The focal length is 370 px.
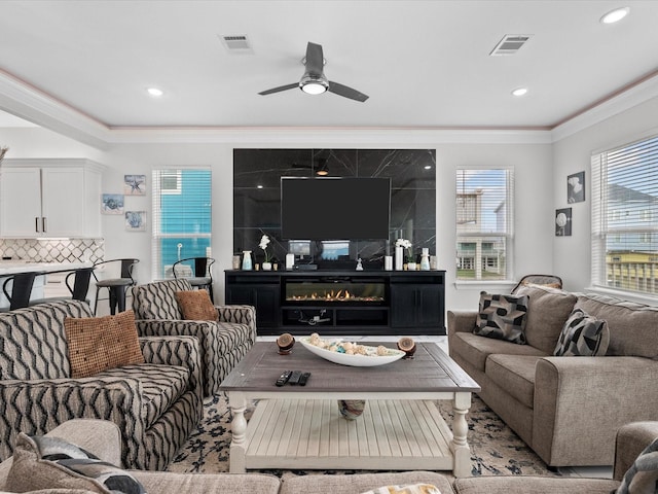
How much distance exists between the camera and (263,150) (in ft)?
17.2

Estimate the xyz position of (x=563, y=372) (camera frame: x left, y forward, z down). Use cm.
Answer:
(-119, 186, 63)

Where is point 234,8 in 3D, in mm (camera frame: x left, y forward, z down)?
(660, 2564, -1670)

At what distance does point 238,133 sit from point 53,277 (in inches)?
131

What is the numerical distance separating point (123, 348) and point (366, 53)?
2.92 m

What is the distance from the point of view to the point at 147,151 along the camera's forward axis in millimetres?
5270

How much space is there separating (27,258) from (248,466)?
17.8ft

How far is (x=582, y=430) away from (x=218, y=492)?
1827 mm

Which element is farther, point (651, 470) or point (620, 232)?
point (620, 232)

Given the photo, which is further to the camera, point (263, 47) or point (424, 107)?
point (424, 107)

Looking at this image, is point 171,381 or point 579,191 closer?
point 171,381

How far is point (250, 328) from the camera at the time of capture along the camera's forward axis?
11.4 ft

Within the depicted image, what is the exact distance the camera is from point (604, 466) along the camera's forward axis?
1.97m

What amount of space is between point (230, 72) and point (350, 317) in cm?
338

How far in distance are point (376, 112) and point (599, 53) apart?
7.34 feet

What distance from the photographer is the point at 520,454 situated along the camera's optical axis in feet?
6.91

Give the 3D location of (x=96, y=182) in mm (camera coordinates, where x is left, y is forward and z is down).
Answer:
(3303, 5184, -911)

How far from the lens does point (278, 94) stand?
3986 millimetres

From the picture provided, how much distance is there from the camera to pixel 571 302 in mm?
2652

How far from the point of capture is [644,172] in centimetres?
374

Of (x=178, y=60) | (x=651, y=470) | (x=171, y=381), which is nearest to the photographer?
(x=651, y=470)

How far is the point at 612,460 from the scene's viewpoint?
1.92 meters

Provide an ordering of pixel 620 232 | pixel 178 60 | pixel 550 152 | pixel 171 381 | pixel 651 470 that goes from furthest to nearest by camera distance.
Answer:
pixel 550 152 > pixel 620 232 > pixel 178 60 > pixel 171 381 > pixel 651 470
